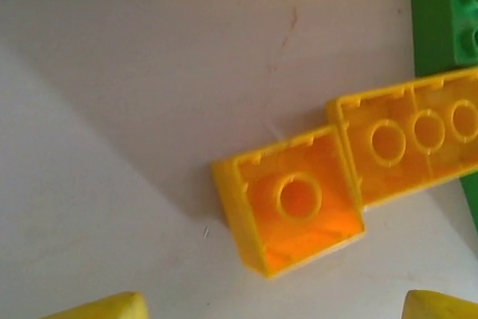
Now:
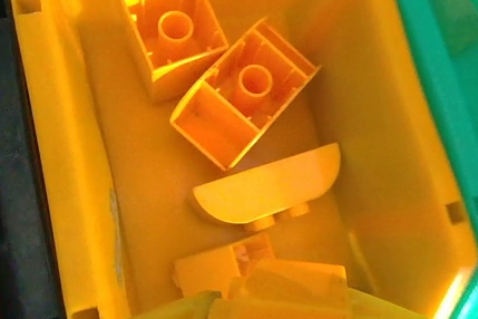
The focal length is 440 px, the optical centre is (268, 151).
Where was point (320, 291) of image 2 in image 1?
moved
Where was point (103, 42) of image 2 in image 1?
out of view
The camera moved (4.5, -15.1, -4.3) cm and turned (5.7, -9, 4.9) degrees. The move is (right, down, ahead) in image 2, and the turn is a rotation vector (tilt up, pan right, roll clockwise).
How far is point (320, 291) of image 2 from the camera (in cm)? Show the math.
Same point in image 1: it moved, so can't triangulate
Depth by eye ≈ 7.6 cm
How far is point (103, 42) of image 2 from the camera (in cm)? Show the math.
Same point in image 1: out of view, so can't triangulate
Depth by eye ≈ 19.6 cm
